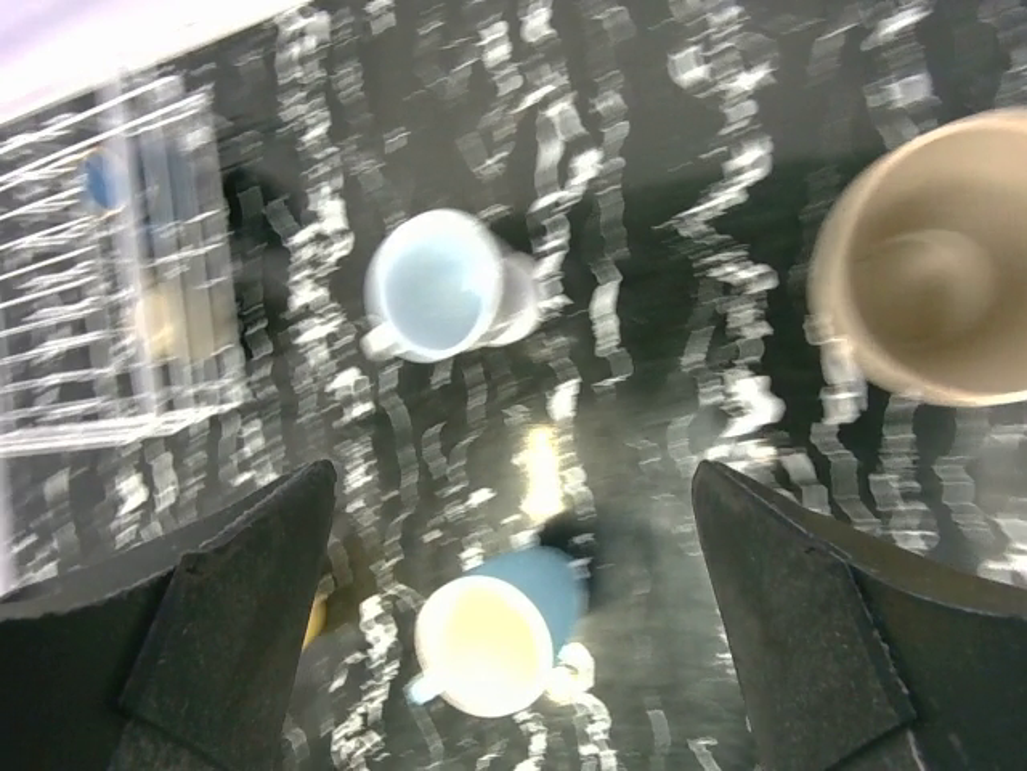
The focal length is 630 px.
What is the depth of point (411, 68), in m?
0.483
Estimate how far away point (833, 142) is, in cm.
36.8
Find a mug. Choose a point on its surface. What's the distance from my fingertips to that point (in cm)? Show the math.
Where the fingertips would meet: pixel (512, 474), depth ≈ 14.9 cm
Mug: pixel (490, 635), depth ≈ 36.9 cm
Ahead = object depth - fingertip depth = 36.9 - 14.9 = 22.0 cm
Right of the fingertips ≈ -1.6 cm
Down from the fingertips ≈ 12.3 cm
Distance = √(ahead² + right² + down²) = √(22.0² + (-1.6)² + 12.3²) = 25.3 cm
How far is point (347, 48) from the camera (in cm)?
50.6
